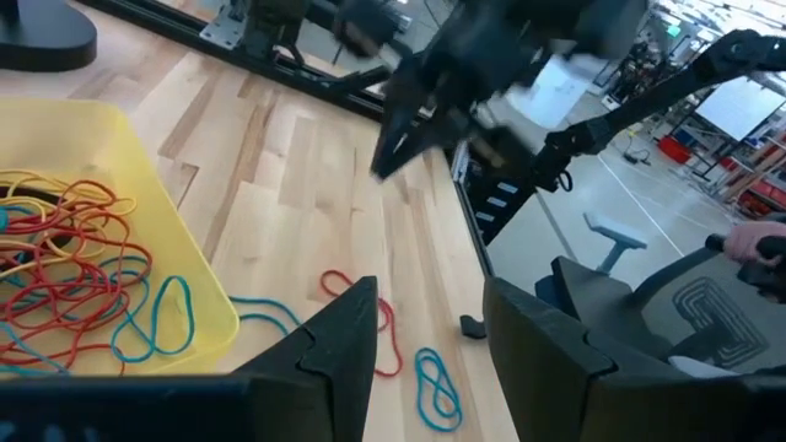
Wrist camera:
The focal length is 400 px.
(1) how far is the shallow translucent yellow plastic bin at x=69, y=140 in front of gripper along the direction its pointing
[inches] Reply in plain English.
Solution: To be level with the shallow translucent yellow plastic bin at x=69, y=140, the gripper must still advance 9.9 inches.
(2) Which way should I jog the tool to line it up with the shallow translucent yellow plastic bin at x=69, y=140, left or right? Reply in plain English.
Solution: Relative to my fingers, the shallow translucent yellow plastic bin at x=69, y=140 is on my left.
